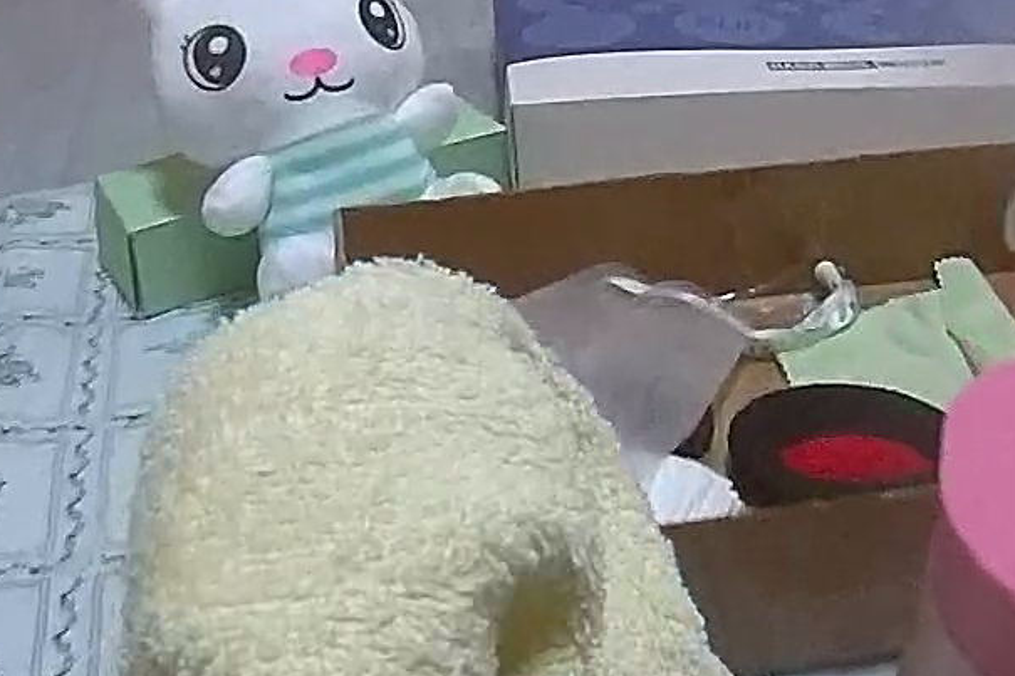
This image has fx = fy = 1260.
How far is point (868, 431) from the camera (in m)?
0.42
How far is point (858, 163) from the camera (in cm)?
49.0
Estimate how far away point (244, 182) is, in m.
0.51
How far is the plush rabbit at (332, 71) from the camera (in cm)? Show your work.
Actual size ≈ 11.5 cm
Opposite edges: (177, 137), (420, 34)
Size in pixels = √((420 - 177)² + (137 - 34)²) = 264 px
Depth = focal length × actual size / size in pixels = 1260 × 11.5 / 264 = 54.9 cm
